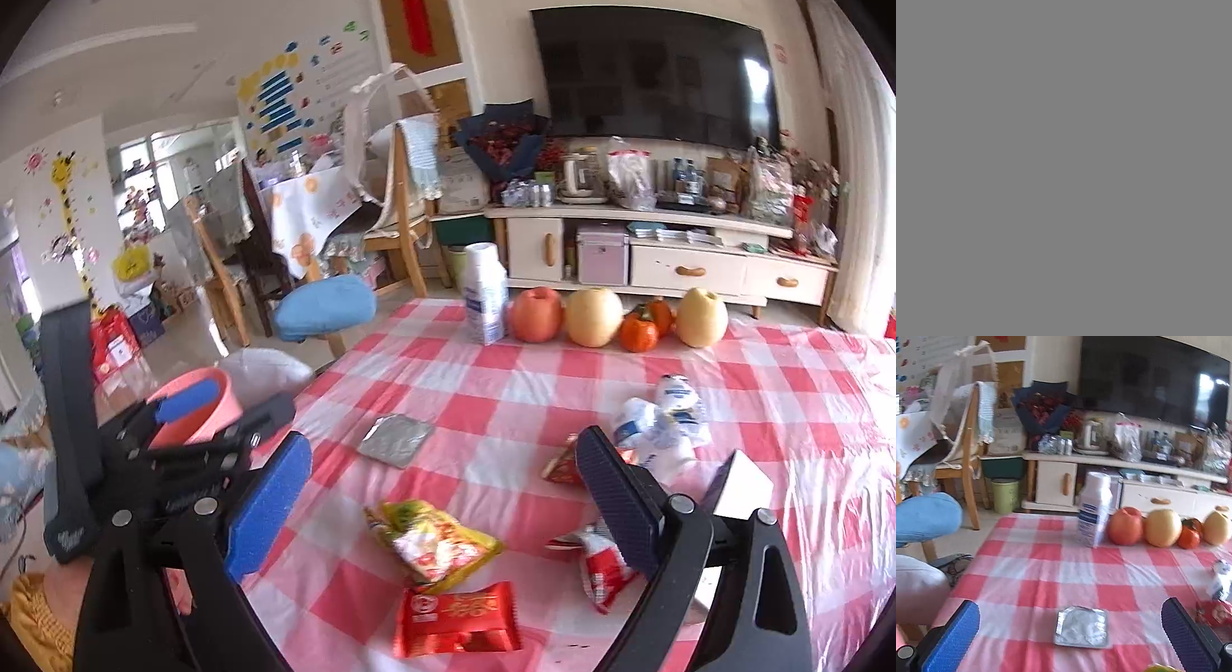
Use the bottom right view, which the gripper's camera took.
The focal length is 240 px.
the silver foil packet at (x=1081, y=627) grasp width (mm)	60
